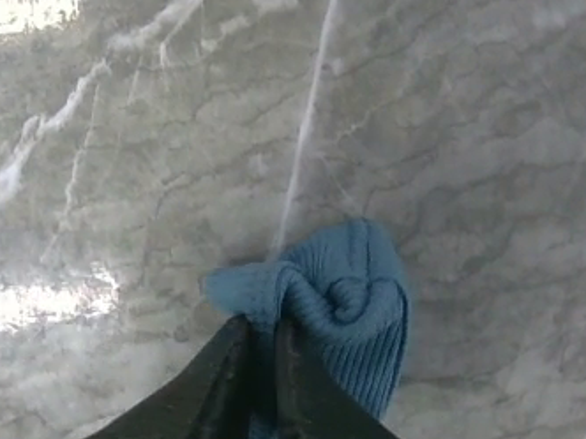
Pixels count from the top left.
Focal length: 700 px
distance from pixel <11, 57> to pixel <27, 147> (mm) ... 18
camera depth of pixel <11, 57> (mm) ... 138
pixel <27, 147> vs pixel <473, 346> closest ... pixel <27, 147>
